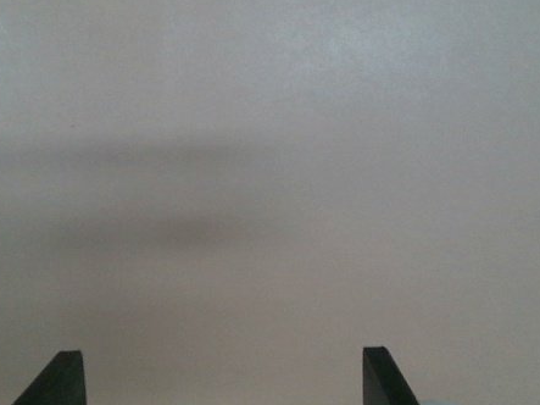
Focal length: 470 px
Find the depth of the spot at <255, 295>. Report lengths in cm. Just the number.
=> 61.1
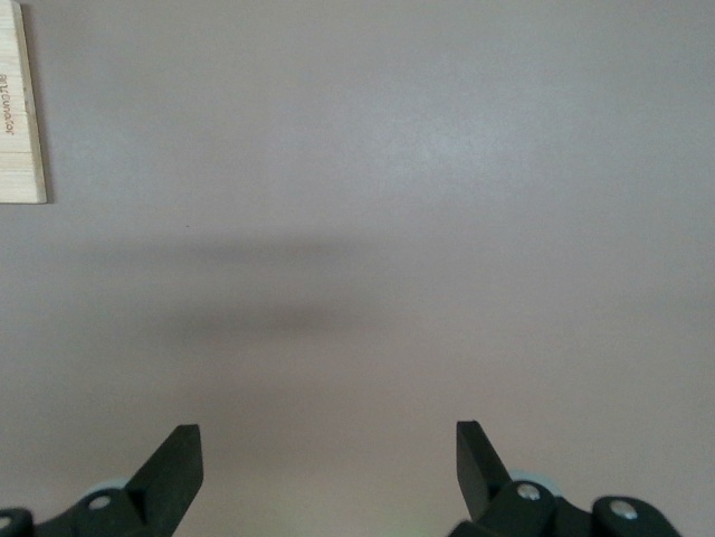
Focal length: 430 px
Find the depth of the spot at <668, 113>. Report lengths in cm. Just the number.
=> 52.7
